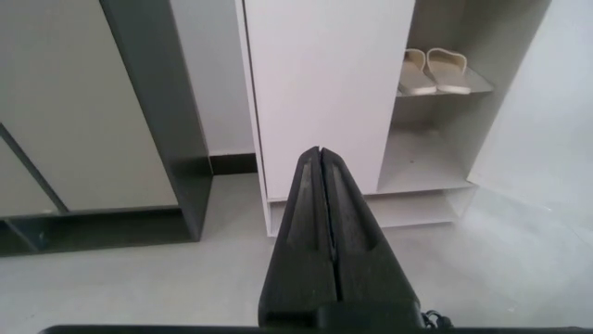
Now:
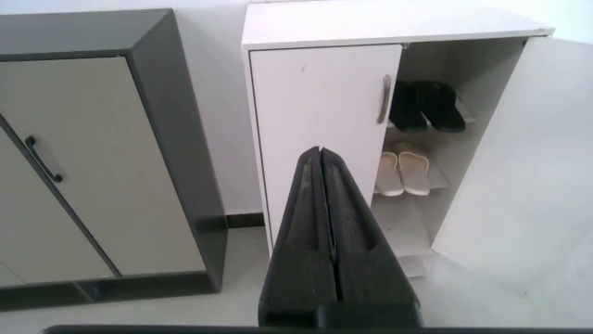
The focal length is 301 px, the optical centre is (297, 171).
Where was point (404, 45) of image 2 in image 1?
out of view
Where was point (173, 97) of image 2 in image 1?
out of view
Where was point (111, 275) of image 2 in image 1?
[55, 210]
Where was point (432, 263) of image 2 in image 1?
[467, 200]
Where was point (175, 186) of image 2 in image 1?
[124, 57]
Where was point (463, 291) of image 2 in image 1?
[504, 240]
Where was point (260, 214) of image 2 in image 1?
[252, 156]
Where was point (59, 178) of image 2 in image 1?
out of view
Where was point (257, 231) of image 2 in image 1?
[247, 177]
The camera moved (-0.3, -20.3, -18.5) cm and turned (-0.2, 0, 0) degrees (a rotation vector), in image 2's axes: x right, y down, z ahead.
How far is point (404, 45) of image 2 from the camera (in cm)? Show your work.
Same point in image 1: out of view, so can't triangulate
Depth: about 48.1 cm
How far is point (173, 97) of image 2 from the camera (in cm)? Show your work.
Same point in image 1: out of view, so can't triangulate
Depth: about 63.1 cm
